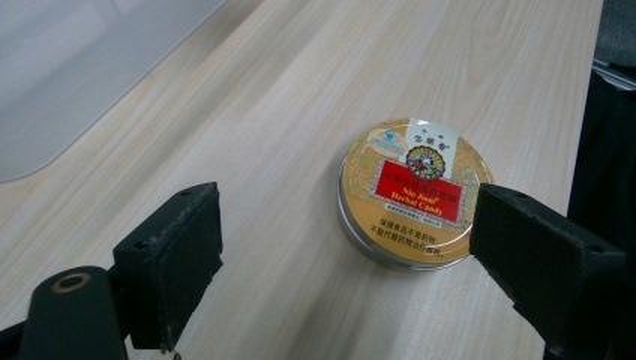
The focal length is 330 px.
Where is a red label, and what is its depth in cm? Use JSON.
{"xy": [431, 197], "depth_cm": 14.0}
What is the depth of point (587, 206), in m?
0.264
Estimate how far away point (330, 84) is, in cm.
19.2
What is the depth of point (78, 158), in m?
0.159
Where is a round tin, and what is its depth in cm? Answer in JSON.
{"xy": [414, 170], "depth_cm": 14.5}
